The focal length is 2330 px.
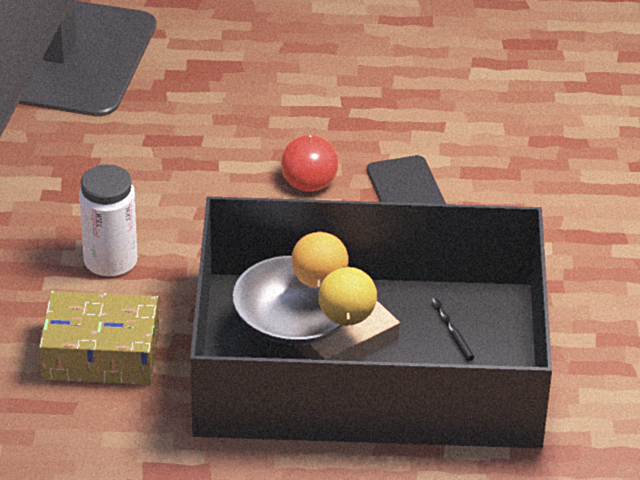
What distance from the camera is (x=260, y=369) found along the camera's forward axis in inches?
96.69

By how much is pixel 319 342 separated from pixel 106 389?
0.24 m

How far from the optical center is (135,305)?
260.5cm

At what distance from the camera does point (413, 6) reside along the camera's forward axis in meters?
3.12

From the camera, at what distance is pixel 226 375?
2.46m

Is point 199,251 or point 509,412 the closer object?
point 509,412

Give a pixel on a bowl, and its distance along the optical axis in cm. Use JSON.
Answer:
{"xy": [281, 304], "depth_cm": 263.4}

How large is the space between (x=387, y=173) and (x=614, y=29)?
43.7cm

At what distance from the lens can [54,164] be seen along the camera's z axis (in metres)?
2.86

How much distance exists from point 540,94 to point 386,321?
1.635 feet

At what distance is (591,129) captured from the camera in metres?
2.93

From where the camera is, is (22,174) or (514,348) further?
(22,174)

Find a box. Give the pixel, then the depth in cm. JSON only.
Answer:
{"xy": [99, 337], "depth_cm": 256.6}

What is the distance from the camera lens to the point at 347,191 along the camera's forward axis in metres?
2.83

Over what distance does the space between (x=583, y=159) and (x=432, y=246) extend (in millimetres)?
308

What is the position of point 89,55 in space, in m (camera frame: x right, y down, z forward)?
(-0.298, -0.238, 3.010)

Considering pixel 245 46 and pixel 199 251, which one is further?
pixel 245 46

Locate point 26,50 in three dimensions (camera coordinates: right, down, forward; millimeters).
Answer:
(-352, -227, 2793)

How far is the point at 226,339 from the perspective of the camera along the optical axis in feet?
8.65
